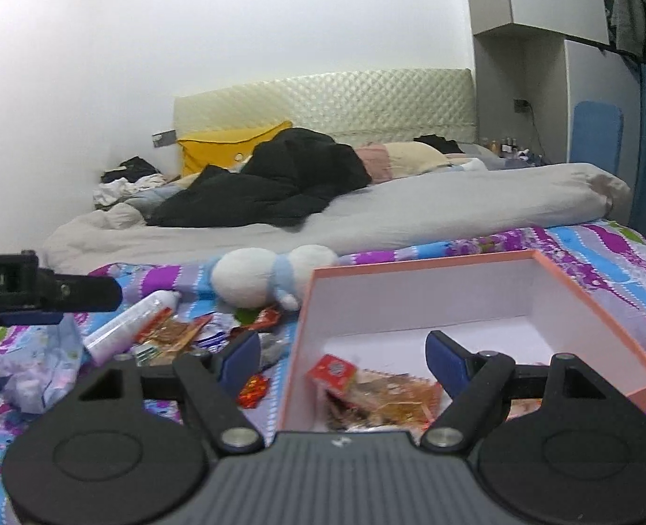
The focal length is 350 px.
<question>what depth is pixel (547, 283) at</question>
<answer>About 414 millimetres.</answer>
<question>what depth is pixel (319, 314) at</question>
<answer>About 496 millimetres.</answer>
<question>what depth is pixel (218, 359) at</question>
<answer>About 95 millimetres.</answer>
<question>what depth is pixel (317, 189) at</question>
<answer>About 995 millimetres.</answer>
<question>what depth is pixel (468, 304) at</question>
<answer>About 489 millimetres.</answer>
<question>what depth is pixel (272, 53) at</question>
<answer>About 1780 millimetres.</answer>
